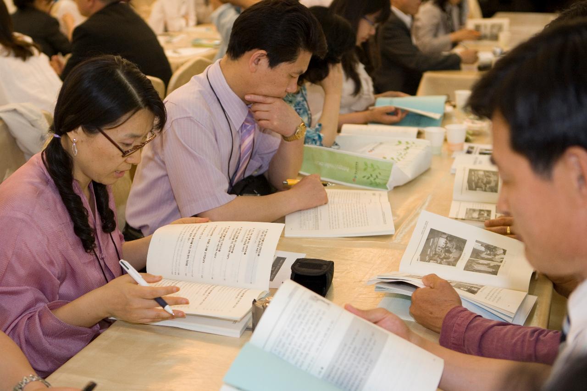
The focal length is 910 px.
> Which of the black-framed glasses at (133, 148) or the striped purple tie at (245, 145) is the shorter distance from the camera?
the black-framed glasses
